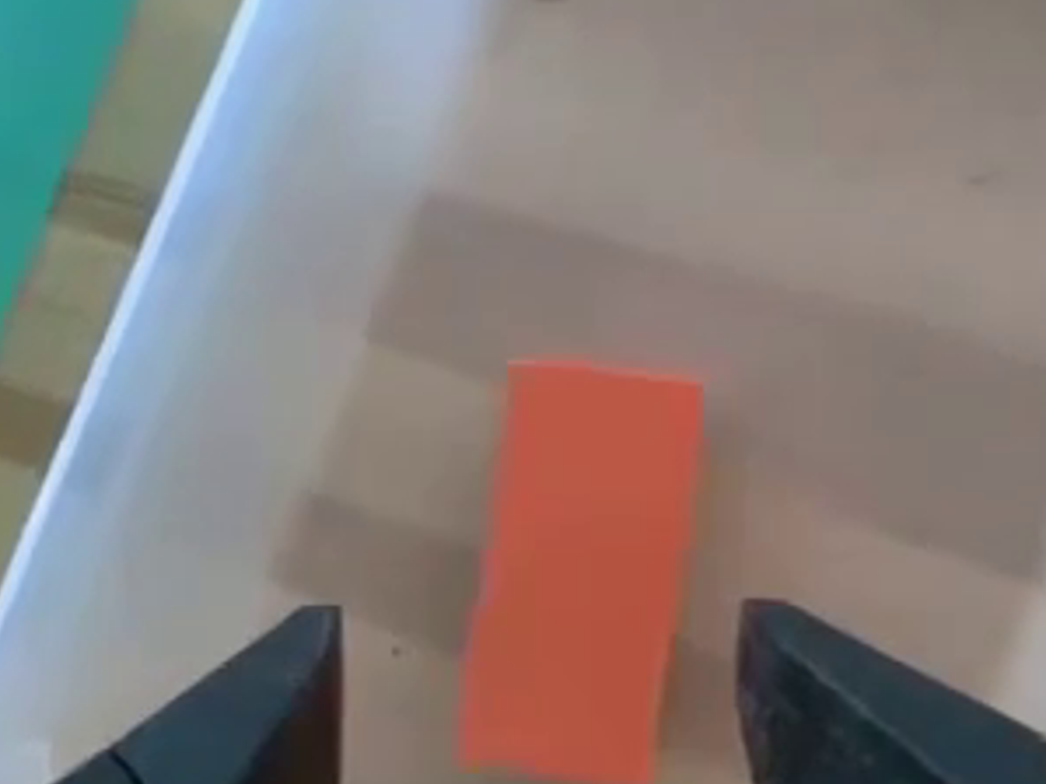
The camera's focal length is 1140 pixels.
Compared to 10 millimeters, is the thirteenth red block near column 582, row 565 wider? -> Yes.
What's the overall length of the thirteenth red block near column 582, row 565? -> 61 millimeters.
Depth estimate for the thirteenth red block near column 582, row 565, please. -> 169 millimeters.
